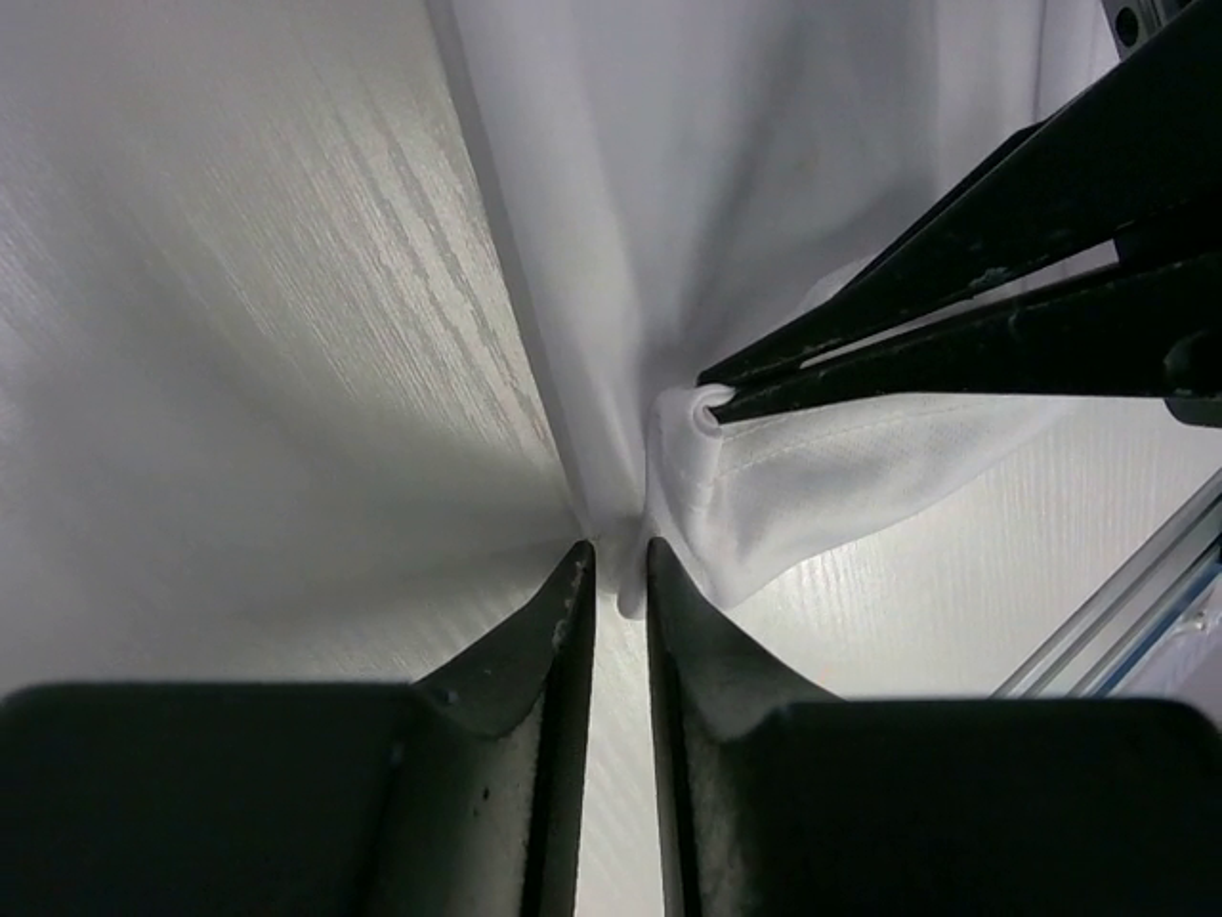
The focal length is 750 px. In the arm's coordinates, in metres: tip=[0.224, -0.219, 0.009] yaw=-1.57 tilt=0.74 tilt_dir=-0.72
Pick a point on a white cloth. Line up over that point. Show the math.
White cloth: pixel (697, 157)
Where the gripper would land: (604, 548)
Gap right in the image ~ 0.020 m
Gap up in the image ~ 0.074 m
Image right, in the arm's axes = (cos(yaw), sin(yaw)) = (cos(-1.57), sin(-1.57)) = (0.001, -1.000)
Image up, in the arm's axes = (-sin(yaw), cos(yaw)) = (1.000, 0.001)
Move = gap right * image right + gap up * image up = 0.020 * (0.001, -1.000) + 0.074 * (1.000, 0.001) = (0.074, -0.020) m
Target = tip + move = (0.224, -0.219) + (0.074, -0.020) = (0.298, -0.239) m
Length of the move = sqrt(0.074**2 + (-0.020)**2) = 0.077 m
Lined up already (within 0.02 m)? 0.077 >= 0.02, so no
